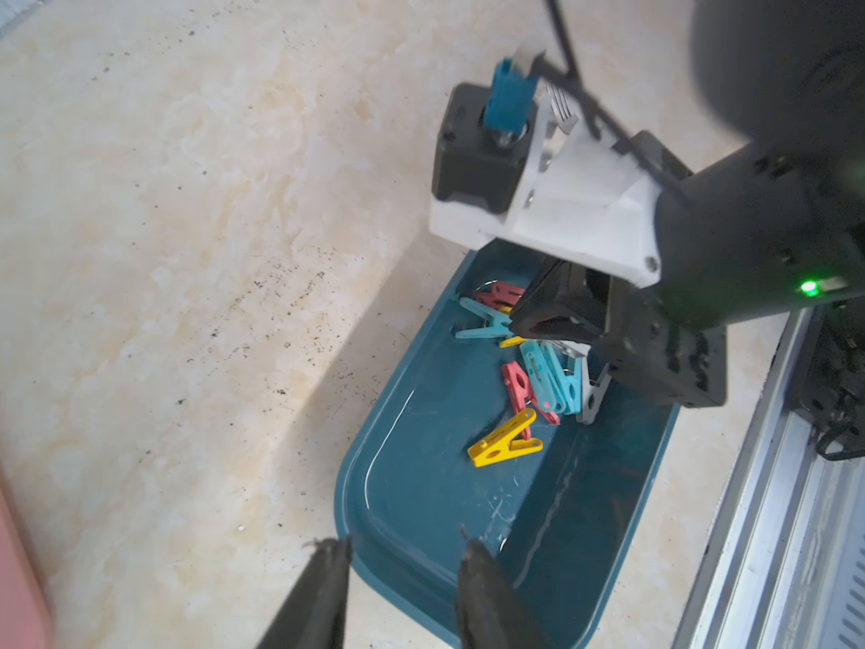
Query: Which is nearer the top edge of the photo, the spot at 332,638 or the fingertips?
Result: the fingertips
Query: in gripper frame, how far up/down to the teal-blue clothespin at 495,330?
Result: 0.031 m down
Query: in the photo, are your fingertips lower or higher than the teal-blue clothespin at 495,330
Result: lower
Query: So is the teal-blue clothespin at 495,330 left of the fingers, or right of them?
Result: right
